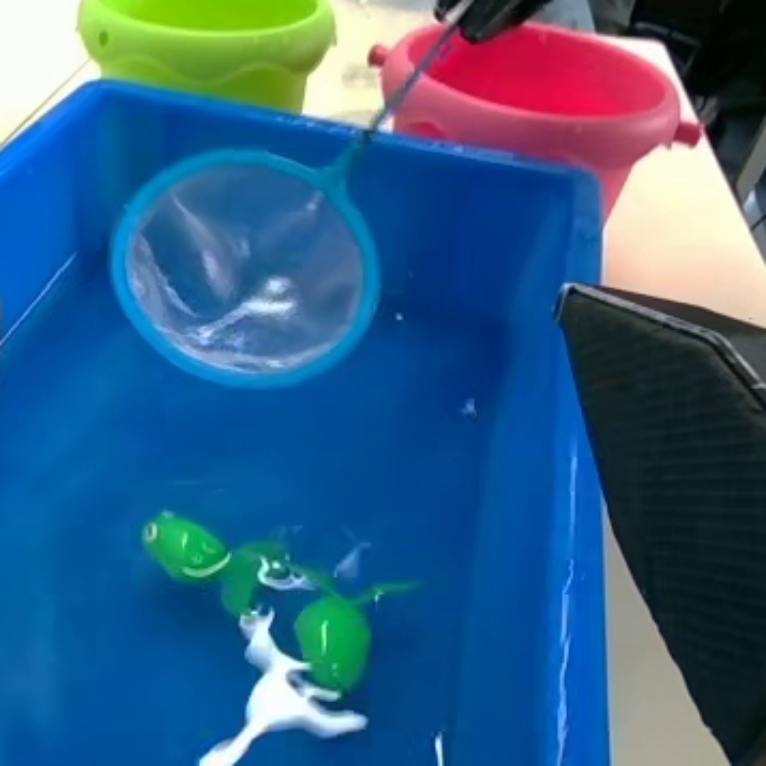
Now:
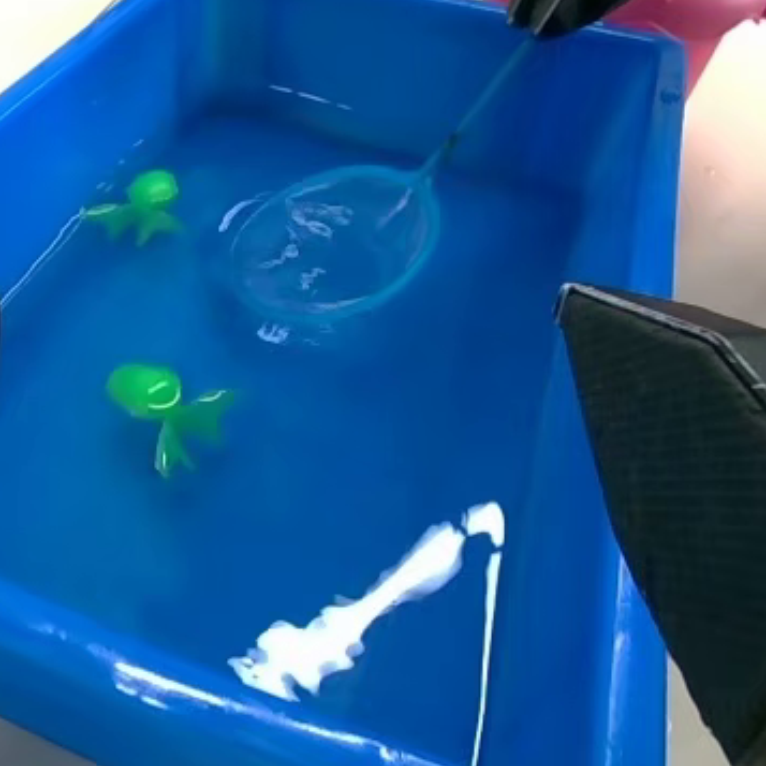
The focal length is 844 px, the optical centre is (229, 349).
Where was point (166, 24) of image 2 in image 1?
[58, 166]
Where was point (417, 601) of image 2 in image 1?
out of view
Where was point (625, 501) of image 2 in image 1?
on the gripper
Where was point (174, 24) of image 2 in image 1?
[69, 164]
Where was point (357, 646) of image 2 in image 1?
out of view
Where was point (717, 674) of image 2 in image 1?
on the gripper
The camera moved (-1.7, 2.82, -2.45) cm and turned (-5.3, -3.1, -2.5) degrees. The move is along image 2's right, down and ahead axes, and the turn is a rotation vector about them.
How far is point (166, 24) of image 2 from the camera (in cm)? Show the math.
In image 1: (58, 166)
Lens distortion: small
Without the rotation = (58, 166) rotated by (5.3, 3.1, 2.5) degrees = (111, 78)
Parallax in x = 111 − 166 = -55 px
Pixels from centre = 111 − 229 = -118 px
Depth = (focal length × move right − pixels from centre × move ahead) ÷ parallax = (844 × (-1.7) − (-118) × (-2.45)) ÷ (-55) = (-1434.8 − 289.1) ÷ (-55) = -1723.9 ÷ (-55) = 31.3 cm
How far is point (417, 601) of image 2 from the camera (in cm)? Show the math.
In image 1: out of view, so can't triangulate
Depth ≈ 20.3 cm
